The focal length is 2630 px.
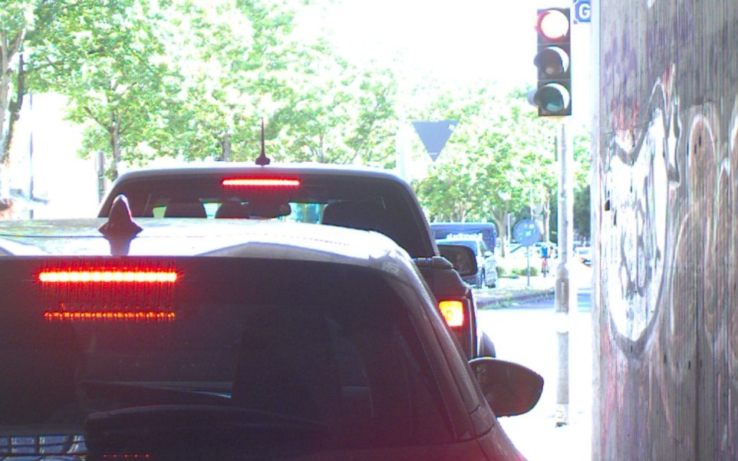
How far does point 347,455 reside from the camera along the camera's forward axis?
4467 mm

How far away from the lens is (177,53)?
6054 cm

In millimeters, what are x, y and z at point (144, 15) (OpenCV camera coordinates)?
(-4756, -4520, 55709)

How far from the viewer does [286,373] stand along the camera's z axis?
4.50 meters

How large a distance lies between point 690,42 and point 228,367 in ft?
27.7

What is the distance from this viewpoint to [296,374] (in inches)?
185

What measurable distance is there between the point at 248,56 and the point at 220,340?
71919 millimetres

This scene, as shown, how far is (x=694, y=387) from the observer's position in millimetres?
12703

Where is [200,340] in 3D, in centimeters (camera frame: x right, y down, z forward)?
(-31, 20, 481)

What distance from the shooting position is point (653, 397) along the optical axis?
46.8 feet

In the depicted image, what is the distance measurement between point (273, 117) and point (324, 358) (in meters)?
74.5

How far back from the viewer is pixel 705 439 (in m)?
12.3

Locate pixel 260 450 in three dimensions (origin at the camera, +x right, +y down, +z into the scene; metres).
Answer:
(-0.18, 0.37, 4.43)

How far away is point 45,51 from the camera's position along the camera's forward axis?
59630 mm

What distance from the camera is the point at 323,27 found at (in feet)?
258
